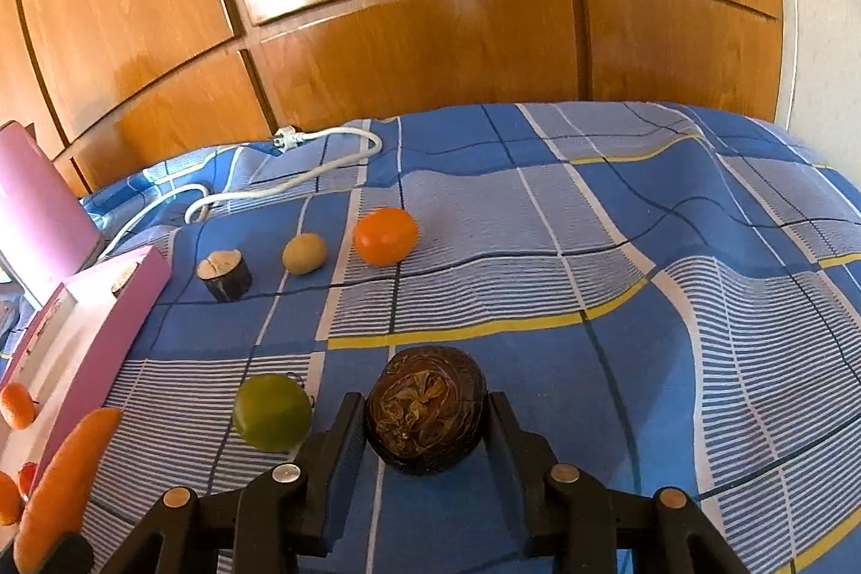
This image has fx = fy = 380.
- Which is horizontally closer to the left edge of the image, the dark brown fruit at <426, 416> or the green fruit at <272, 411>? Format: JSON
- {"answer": "the green fruit"}
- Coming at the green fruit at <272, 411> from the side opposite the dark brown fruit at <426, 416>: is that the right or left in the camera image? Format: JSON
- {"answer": "left"}
